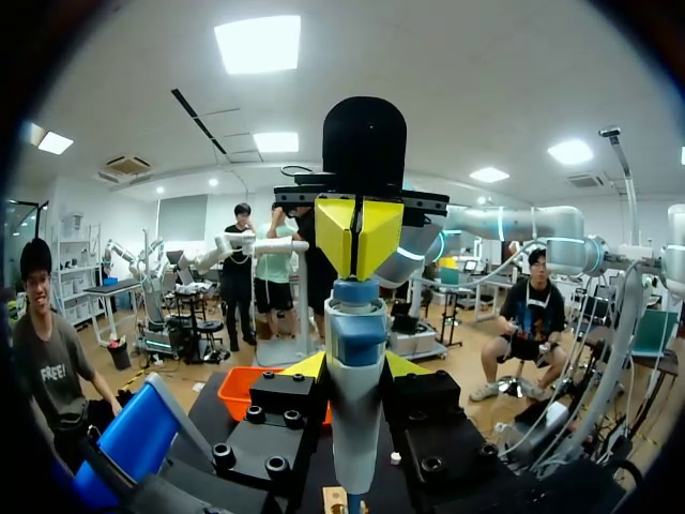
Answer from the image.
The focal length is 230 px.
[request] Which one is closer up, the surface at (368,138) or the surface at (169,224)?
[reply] The surface at (368,138) sits closer.
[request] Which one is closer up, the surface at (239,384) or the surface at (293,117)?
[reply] The surface at (239,384) sits closer.
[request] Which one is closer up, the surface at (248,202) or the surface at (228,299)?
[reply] The surface at (228,299) sits closer.
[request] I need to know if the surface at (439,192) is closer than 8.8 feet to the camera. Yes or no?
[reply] no
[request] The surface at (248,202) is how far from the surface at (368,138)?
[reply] 17.7 feet
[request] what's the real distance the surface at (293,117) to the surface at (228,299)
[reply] The distance is about 7.2 feet.
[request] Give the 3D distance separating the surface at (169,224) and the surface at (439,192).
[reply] Approximately 22.5 feet.
